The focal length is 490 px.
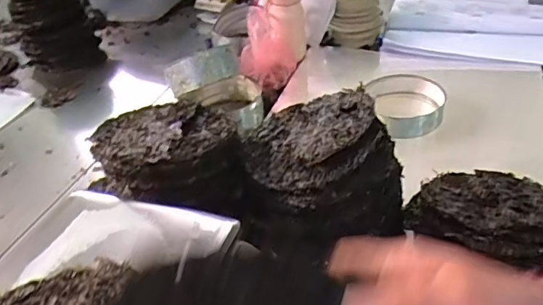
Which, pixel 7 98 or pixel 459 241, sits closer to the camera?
pixel 459 241

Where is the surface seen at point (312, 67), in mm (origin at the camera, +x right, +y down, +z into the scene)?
(115, -239, 1387)

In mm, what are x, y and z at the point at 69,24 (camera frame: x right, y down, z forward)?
(-587, -372, 1436)

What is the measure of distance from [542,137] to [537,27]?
494 mm

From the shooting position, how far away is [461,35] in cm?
143.9

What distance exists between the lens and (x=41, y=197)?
1.05 m

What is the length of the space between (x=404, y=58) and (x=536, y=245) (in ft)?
2.78

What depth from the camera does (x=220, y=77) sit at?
1.17 metres

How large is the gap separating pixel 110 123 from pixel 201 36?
0.89m

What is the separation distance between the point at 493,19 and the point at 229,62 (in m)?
0.86

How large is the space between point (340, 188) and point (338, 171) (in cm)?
2.1

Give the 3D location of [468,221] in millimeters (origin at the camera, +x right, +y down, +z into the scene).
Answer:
(257, 90, 644)

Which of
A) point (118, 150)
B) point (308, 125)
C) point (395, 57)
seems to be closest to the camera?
point (118, 150)

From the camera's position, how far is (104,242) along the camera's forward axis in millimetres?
530

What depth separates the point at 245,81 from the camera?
1.21m

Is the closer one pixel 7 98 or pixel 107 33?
pixel 7 98

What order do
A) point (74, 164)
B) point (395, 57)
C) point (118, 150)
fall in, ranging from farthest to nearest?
point (395, 57)
point (74, 164)
point (118, 150)

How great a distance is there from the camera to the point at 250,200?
26.37 inches

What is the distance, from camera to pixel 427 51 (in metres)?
1.35

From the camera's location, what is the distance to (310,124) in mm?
694

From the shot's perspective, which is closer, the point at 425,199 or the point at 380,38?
the point at 425,199

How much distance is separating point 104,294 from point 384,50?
1.13 m

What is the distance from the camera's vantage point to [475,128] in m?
1.14
